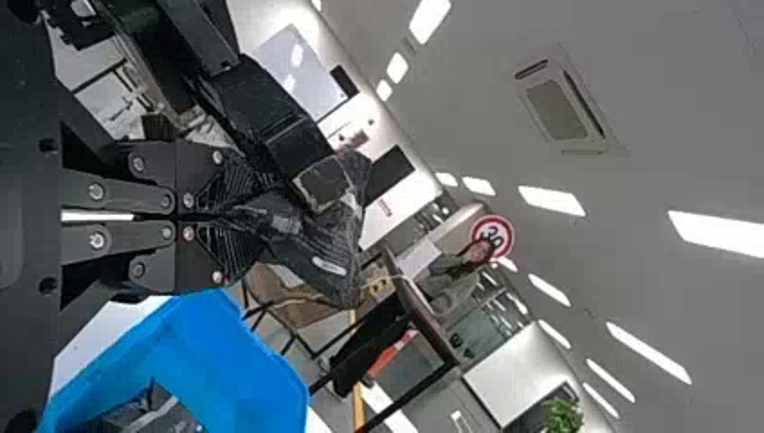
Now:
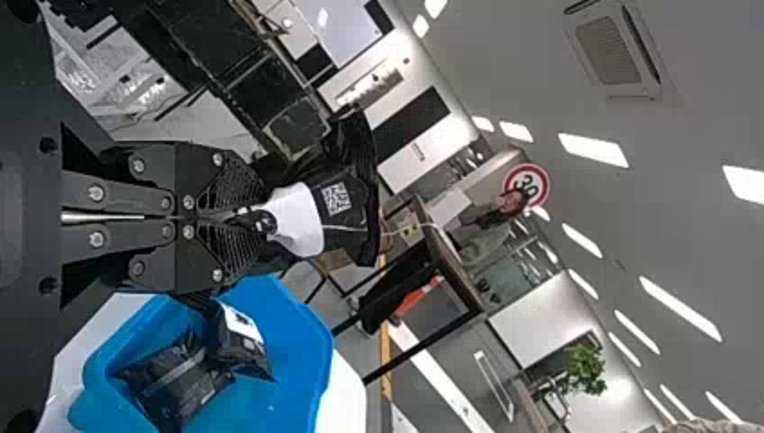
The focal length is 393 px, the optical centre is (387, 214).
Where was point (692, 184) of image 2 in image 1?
[644, 230]
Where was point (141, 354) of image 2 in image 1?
[94, 410]
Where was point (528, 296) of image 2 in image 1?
[501, 350]
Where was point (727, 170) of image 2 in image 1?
[672, 215]
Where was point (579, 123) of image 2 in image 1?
[536, 175]
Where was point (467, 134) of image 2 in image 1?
[432, 190]
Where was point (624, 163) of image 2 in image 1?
[580, 212]
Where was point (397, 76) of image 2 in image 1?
[363, 136]
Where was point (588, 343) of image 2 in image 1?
[564, 396]
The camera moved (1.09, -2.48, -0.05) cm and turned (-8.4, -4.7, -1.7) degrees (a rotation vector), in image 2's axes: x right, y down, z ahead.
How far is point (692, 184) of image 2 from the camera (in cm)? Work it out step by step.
Same point in image 1: (644, 230)
Lens distortion: small
With the camera's turn undone = (644, 230) rotated by (8.4, 4.7, 1.7) degrees = (694, 180)
Disparity in y = 180 - 184 = -4 px, too small to triangulate
Depth ≈ 292.9 cm
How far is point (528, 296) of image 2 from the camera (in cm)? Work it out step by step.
Same point in image 1: (501, 350)
Lens distortion: small
With the camera's turn undone = (501, 350) rotated by (8.4, 4.7, 1.7) degrees = (528, 295)
Disparity in y = 295 - 296 = -1 px, too small to triangulate
Depth ≈ 680.8 cm
